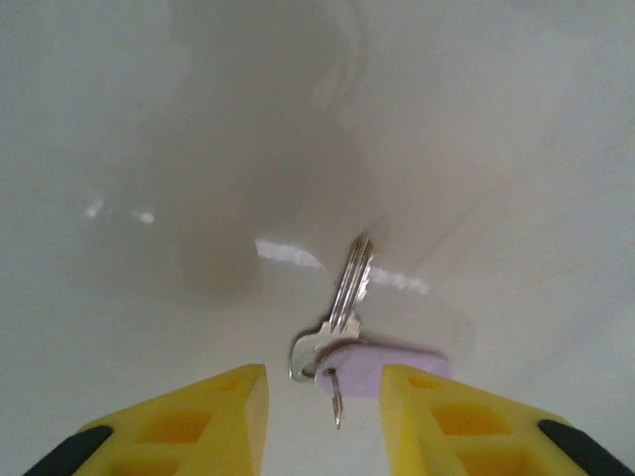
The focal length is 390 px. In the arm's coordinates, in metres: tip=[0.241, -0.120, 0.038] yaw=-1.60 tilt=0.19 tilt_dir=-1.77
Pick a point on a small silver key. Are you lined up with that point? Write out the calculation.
Small silver key: at (340, 327)
Where the gripper would land: (308, 319)
Error right in the image ≈ 0.010 m
Error up in the image ≈ -0.005 m
Image right, in the arm's axes = (cos(yaw), sin(yaw)) = (cos(-1.60), sin(-1.60)) = (-0.029, -1.000)
Image up, in the arm's axes = (-sin(yaw), cos(yaw)) = (1.000, -0.029)
Move = error right · image right + error up · image up = 0.010 · (-0.029, -1.000) + (-0.005) · (1.000, -0.029) = (-0.005, -0.010) m
Goal = tip + move = (0.241, -0.120) + (-0.005, -0.010) = (0.236, -0.130) m
Length of the move = √((-0.005)² + (-0.010)²) = 0.011 m
Lined up (within 0.02 m)? 0.011 < 0.02, so yes
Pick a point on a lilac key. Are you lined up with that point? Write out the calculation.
Lilac key: at (358, 364)
Where the gripper would land: (308, 319)
Error right in the image ≈ 0.016 m
Error up in the image ≈ -0.020 m
Image right, in the arm's axes = (cos(yaw), sin(yaw)) = (cos(-1.60), sin(-1.60)) = (-0.029, -1.000)
Image up, in the arm's axes = (-sin(yaw), cos(yaw)) = (1.000, -0.029)
Move = error right · image right + error up · image up = 0.016 · (-0.029, -1.000) + (-0.020) · (1.000, -0.029) = (-0.020, -0.015) m
Goal = tip + move = (0.241, -0.120) + (-0.020, -0.015) = (0.221, -0.135) m
Length of the move = √((-0.020)² + (-0.015)²) = 0.025 m
Lined up (within 0.02 m)? 0.025 ≥ 0.02, so no
